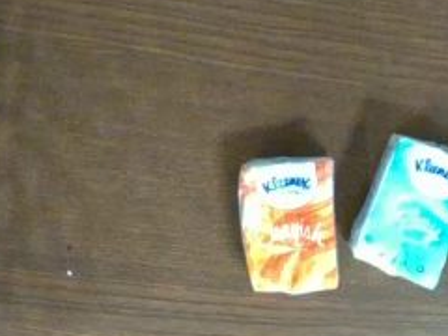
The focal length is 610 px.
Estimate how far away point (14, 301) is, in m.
0.38
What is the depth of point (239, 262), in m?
0.38
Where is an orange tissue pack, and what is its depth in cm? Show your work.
Location: (286, 223)
Endpoints: (284, 157), (291, 293)
Apparent span = √((291 - 284)² + (293 - 157)²) = 136 px
Physical span ≈ 7.9 cm
Depth = focal length × physical span / apparent span = 610 × 7.9 / 136 = 35.4 cm
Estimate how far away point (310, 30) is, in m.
0.37
